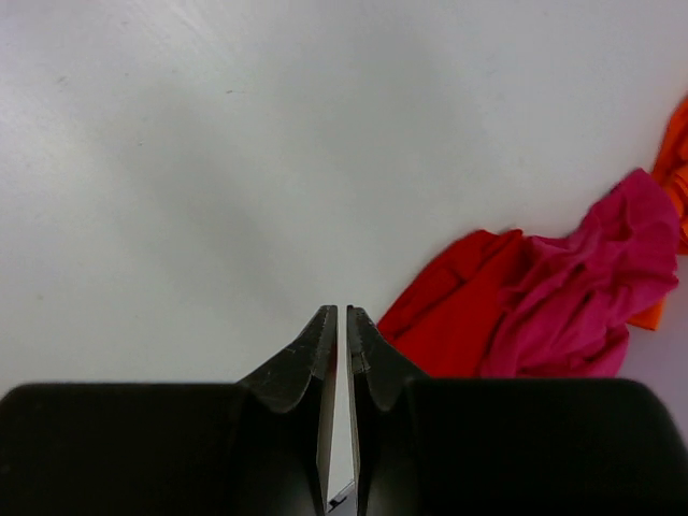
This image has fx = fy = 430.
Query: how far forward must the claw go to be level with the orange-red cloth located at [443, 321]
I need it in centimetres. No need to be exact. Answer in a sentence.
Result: Projected onto the approach axis, the distance from the fingertips to the orange-red cloth located at [443, 321] comes to 13cm.
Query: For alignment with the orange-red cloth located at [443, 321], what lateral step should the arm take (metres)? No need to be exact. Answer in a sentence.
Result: In the left-right direction, the orange-red cloth located at [443, 321] is displaced from the claw by 0.09m right.
